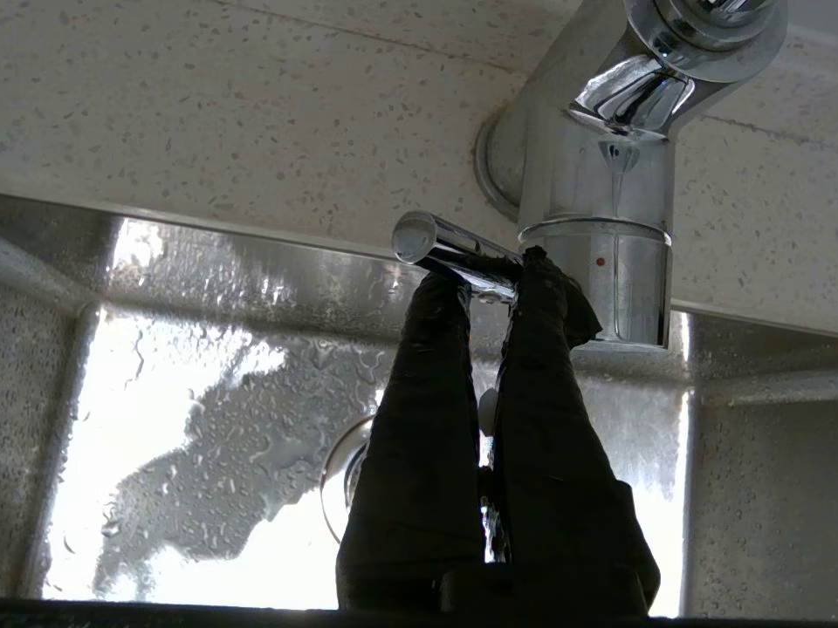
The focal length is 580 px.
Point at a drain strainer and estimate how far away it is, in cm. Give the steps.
Position in the image: (348, 452)
Endpoints: (327, 525), (354, 423)
Span in the image = √((354 - 327)² + (525 - 423)²) = 106 px
True span ≈ 7.3 cm
Depth = focal length · true span / span in the image = 580 · 7.3 / 106 = 39.9 cm
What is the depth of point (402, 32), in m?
0.223
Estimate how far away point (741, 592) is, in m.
0.390
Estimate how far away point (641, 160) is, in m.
0.154
